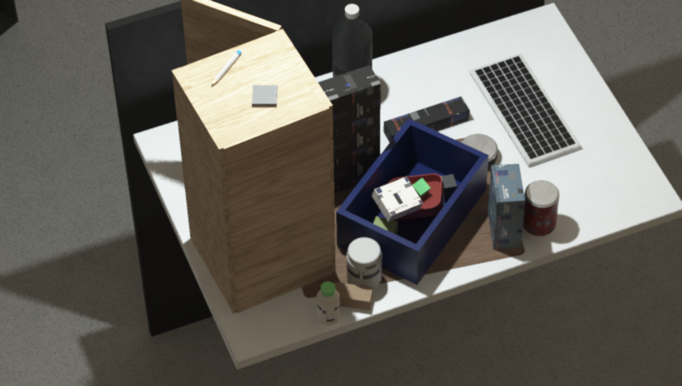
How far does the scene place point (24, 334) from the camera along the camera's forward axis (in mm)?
5491

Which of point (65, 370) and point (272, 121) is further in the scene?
point (65, 370)

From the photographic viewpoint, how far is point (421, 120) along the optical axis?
4.714m

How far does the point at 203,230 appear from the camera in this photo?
4407mm

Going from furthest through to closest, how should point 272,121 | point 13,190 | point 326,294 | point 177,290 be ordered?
point 13,190 → point 177,290 → point 326,294 → point 272,121

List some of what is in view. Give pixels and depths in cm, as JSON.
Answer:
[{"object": "box", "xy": [506, 206], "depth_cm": 442.2}, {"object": "can", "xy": [540, 207], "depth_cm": 447.5}]

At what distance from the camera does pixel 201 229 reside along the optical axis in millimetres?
4426

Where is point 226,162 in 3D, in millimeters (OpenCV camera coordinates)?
(-219, -58, 4047)

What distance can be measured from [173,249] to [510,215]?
1.107 meters

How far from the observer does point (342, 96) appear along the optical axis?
4392 mm

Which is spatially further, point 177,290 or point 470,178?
point 177,290

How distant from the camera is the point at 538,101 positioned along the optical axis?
4.771 meters

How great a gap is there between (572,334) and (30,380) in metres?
1.395

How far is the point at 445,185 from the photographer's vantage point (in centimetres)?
459.3

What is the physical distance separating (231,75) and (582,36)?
219.8 cm

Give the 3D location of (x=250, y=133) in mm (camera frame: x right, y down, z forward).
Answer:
(-172, -114, 4035)

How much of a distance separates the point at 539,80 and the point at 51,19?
6.169 feet

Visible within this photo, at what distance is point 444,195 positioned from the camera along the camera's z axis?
4567 millimetres
